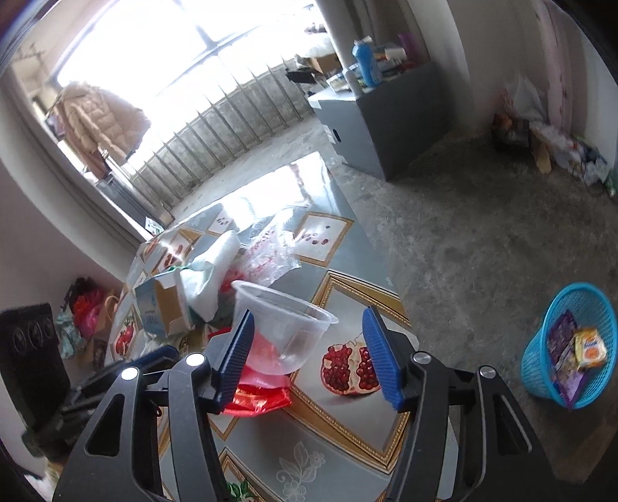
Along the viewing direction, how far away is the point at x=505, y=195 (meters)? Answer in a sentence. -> The z-distance from the camera to the point at x=505, y=195 is 0.631 m.
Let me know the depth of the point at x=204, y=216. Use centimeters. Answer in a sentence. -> The point at x=204, y=216 has a depth from the camera of 45.8 cm.
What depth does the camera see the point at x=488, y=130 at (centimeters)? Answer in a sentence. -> In camera coordinates, the point at x=488, y=130 has a depth of 82.1 cm.
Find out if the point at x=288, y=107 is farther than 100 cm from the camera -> Yes
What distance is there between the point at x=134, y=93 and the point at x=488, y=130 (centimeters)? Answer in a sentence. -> The segment joining the point at x=134, y=93 and the point at x=488, y=130 has a length of 269.9 cm.
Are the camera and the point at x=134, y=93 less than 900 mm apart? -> No
